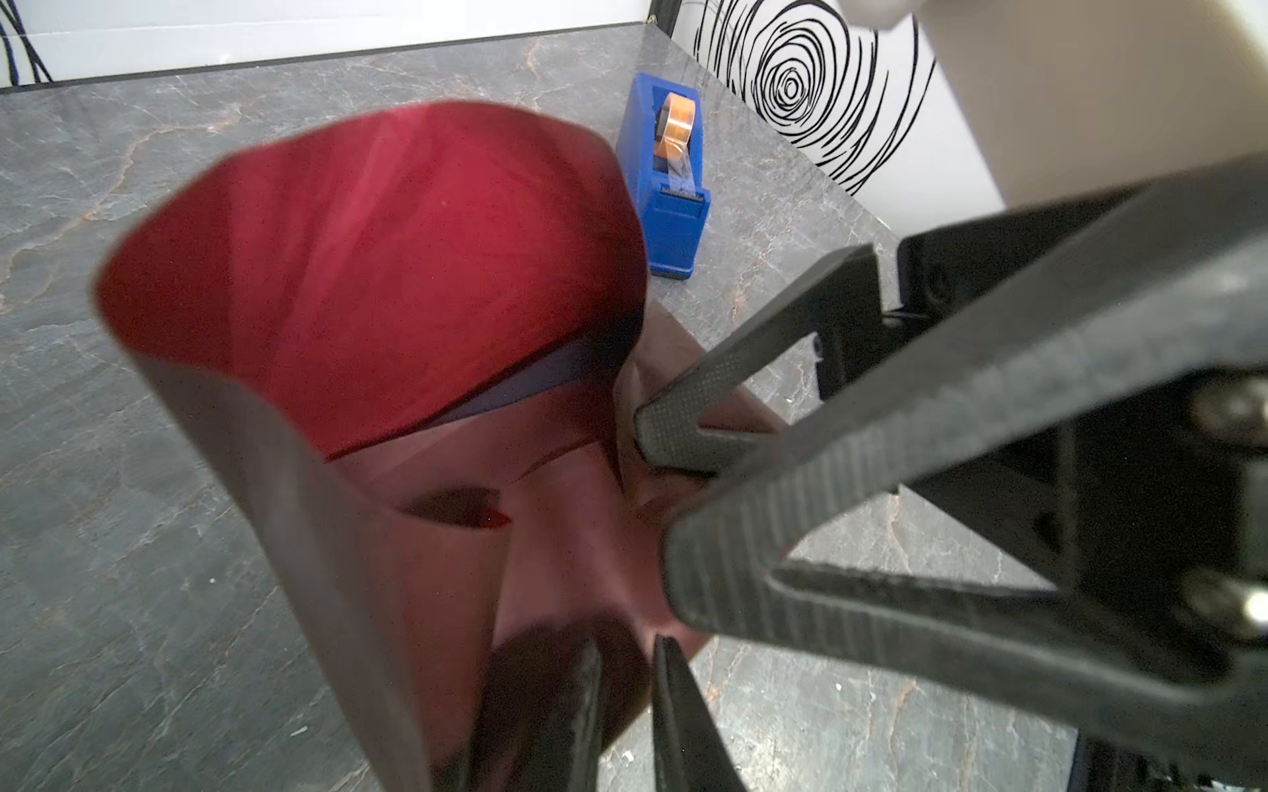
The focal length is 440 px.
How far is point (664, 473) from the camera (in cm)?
12.4
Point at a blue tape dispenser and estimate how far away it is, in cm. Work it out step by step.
Position in the image: (662, 127)
Edge pixels: (653, 76), (674, 277)
Size in pixels = sqrt((674 - 653)**2 + (277 - 76)**2) = 202 px
Actual size ~ 16.3 cm
Distance = focal length * actual size / size in pixels = 440 * 16.3 / 202 = 35.5 cm
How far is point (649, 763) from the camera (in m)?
0.203
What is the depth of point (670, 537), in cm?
6.4
